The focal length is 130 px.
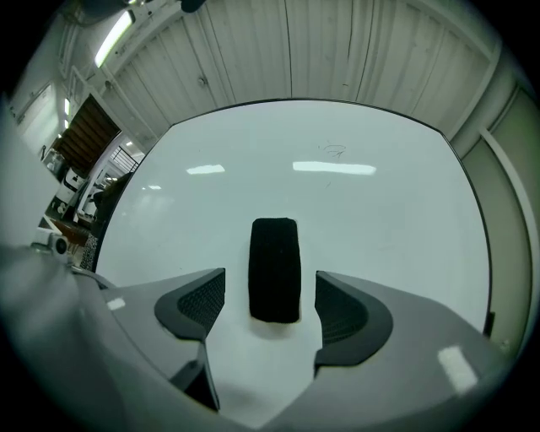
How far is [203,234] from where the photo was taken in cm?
18.3

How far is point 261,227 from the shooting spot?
0.139 m

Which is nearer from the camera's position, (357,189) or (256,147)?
(357,189)

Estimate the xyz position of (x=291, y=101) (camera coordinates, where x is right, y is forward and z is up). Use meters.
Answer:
(0.059, 0.290, 0.318)

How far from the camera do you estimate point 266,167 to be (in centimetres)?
20.6

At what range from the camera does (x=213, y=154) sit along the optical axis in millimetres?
254

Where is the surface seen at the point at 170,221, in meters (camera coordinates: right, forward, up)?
(-0.195, 0.210, -0.015)

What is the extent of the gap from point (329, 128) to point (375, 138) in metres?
0.097

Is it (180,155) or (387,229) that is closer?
(387,229)

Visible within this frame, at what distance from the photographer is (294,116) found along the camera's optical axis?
25.4 cm

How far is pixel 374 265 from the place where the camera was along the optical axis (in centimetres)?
12.0

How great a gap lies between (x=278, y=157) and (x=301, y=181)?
2.59 inches

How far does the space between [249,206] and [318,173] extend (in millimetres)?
115

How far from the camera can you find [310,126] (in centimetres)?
23.0

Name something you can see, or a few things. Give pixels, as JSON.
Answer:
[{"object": "eraser", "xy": [274, 271]}]

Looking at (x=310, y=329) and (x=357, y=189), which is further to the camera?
(x=357, y=189)

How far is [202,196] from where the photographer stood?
0.699 ft

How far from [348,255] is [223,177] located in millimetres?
227
